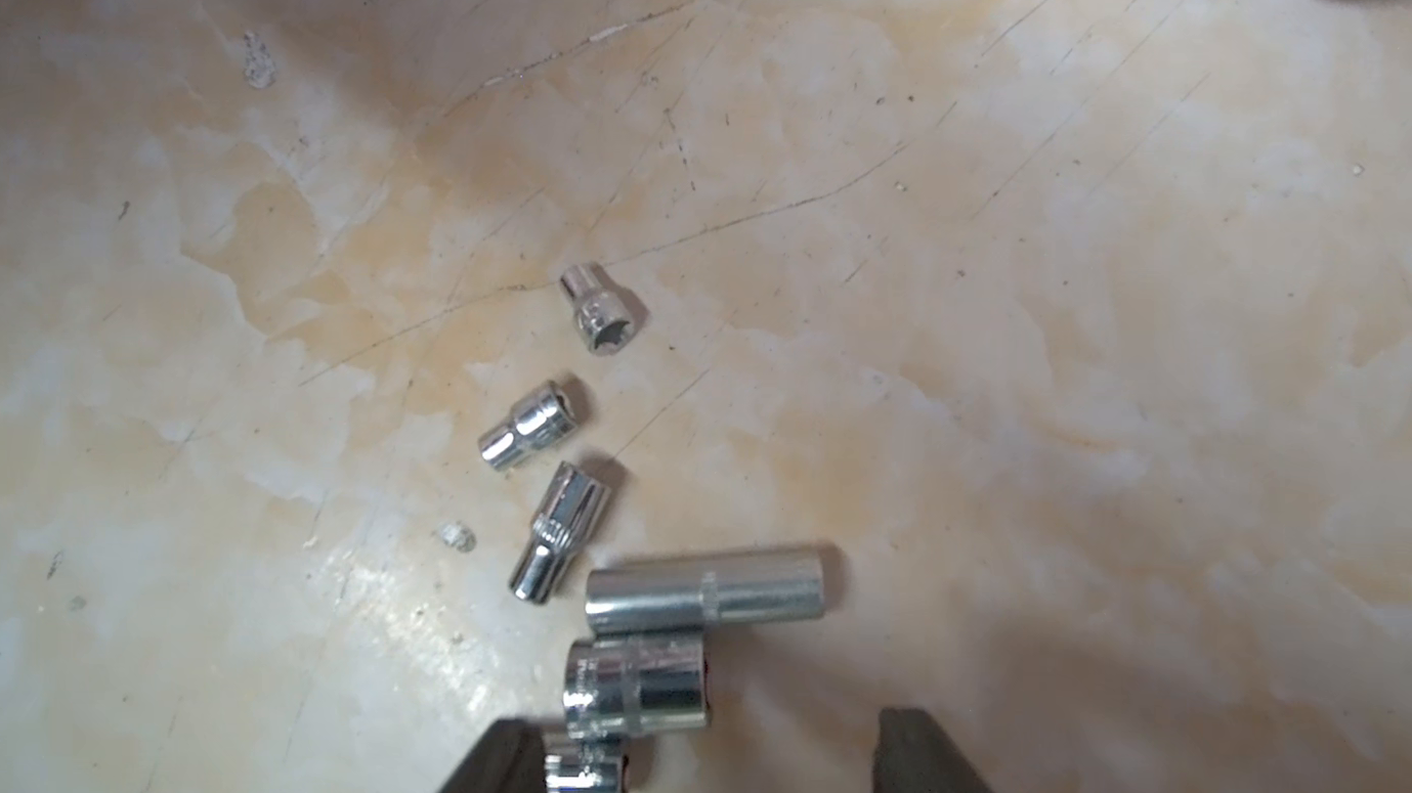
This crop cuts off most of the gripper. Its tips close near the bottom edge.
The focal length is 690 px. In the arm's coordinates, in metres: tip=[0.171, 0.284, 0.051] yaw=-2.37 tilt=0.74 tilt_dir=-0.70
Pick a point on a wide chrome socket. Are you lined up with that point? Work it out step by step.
Wide chrome socket: pixel (637, 679)
Where the gripper would land if it went straight down: (721, 715)
Gap right in the picture ≈ -0.014 m
Gap up in the picture ≈ 0.007 m
Picture right, in the arm's axes = (cos(yaw), sin(yaw)) = (cos(-2.37), sin(-2.37)) = (-0.717, -0.697)
Picture up, in the arm's axes = (-sin(yaw), cos(yaw)) = (0.697, -0.717)
Move = gap right × picture right + gap up × picture up = -0.014 × (-0.717, -0.697) + 0.007 × (0.697, -0.717) = (0.015, 0.005) m
Goal = tip + move = (0.171, 0.284) + (0.015, 0.005) = (0.186, 0.289) m
Length of the move = √(0.015² + 0.005²) = 0.016 m
Lined up (within 0.02 m)? 0.016 < 0.02, so yes
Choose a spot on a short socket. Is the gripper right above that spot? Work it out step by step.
Short socket: pixel (542, 420)
Where the gripper would land if it went straight down: (721, 715)
Gap right in the picture ≈ -0.036 m
Gap up in the picture ≈ 0.053 m
Picture right, in the arm's axes = (cos(yaw), sin(yaw)) = (cos(-2.37), sin(-2.37)) = (-0.717, -0.697)
Picture up, in the arm's axes = (-sin(yaw), cos(yaw)) = (0.697, -0.717)
Move = gap right × picture right + gap up × picture up = -0.036 × (-0.717, -0.697) + 0.053 × (0.697, -0.717) = (0.063, -0.013) m
Goal = tip + move = (0.171, 0.284) + (0.063, -0.013) = (0.234, 0.271) m
Length of the move = √(0.063² + (-0.013)²) = 0.064 m
Lined up (within 0.02 m)? 0.064 ≥ 0.02, so no
